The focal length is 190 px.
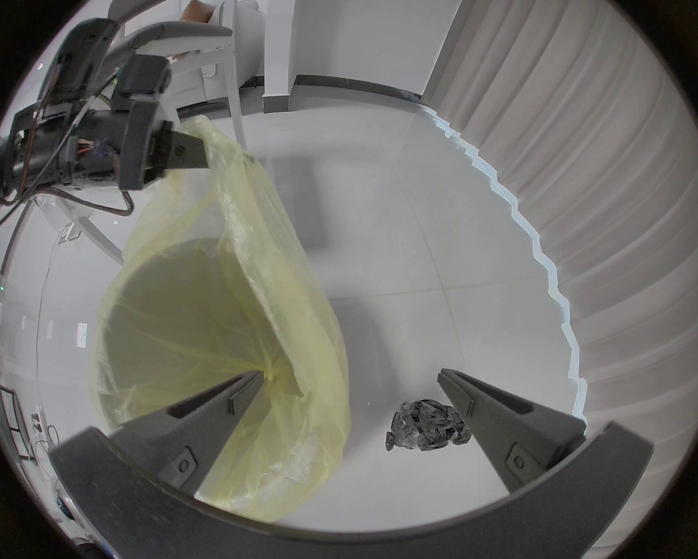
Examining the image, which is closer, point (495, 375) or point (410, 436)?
point (410, 436)

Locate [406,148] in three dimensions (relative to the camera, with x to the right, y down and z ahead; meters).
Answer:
(0.278, -0.634, 0.776)

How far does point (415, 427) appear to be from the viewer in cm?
21.9

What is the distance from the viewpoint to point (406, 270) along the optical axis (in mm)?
465

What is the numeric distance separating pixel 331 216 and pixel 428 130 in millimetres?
1126

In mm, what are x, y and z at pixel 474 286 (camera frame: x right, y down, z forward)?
(364, 18, 488)

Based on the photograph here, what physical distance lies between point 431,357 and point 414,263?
9.37 inches

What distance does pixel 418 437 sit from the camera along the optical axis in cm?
21.4

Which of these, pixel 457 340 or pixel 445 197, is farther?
pixel 445 197

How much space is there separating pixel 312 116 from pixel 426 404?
1.217 meters

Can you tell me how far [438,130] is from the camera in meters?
1.046

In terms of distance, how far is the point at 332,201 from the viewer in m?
0.522

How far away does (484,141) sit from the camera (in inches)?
33.31

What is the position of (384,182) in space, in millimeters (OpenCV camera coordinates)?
(123, -339, 607)

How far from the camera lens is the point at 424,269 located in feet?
1.568

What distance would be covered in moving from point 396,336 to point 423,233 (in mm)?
322

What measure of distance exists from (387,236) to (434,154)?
712 millimetres

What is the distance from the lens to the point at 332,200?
1.720ft

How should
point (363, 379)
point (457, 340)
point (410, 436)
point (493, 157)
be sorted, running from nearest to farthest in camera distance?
point (410, 436) → point (363, 379) → point (457, 340) → point (493, 157)

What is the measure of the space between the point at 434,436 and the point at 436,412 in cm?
3.4

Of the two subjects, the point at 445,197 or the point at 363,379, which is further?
the point at 445,197

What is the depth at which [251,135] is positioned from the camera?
634mm

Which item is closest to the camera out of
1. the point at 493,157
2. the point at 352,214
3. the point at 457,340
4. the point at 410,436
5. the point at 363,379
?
the point at 410,436
